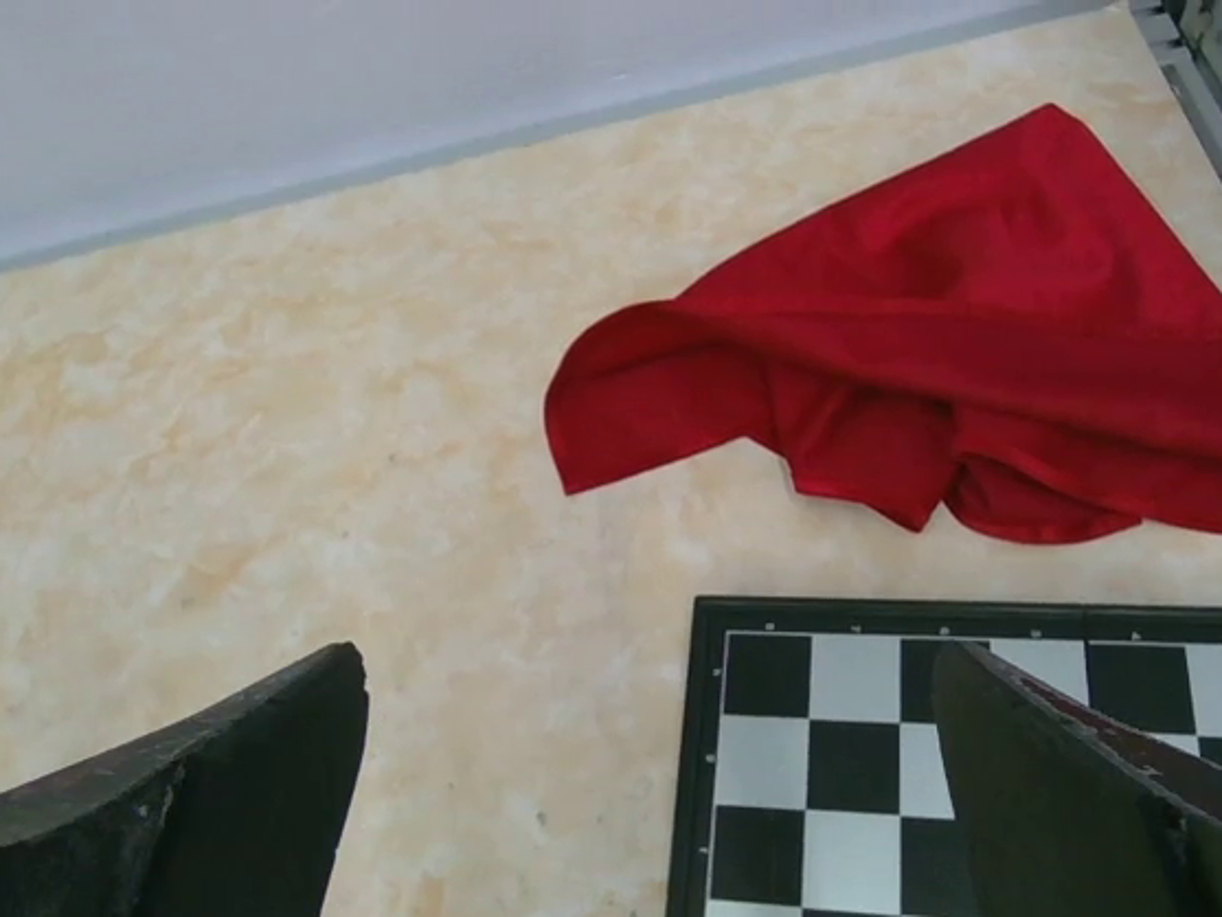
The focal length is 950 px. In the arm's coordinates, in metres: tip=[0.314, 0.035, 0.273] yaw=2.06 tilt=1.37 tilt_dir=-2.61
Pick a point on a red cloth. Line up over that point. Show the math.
Red cloth: at (972, 341)
Spot straight below the gripper: (780, 886)
Gap right in the image: about 0.099 m
Gap up in the image: about 0.217 m
Image right, in the arm's axes = (cos(yaw), sin(yaw)) = (cos(2.06), sin(2.06)) = (-0.470, 0.883)
Image up, in the arm's axes = (-sin(yaw), cos(yaw)) = (-0.883, -0.470)
Move = gap right * image right + gap up * image up = 0.099 * (-0.470, 0.883) + 0.217 * (-0.883, -0.470) = (-0.238, -0.015) m
New position = tip + move = (0.314, 0.035) + (-0.238, -0.015) = (0.076, 0.020) m
Length of the move = sqrt((-0.238)^2 + (-0.015)^2) = 0.238 m
Lined up already (within 0.02 m)? 0.238 >= 0.02, so no
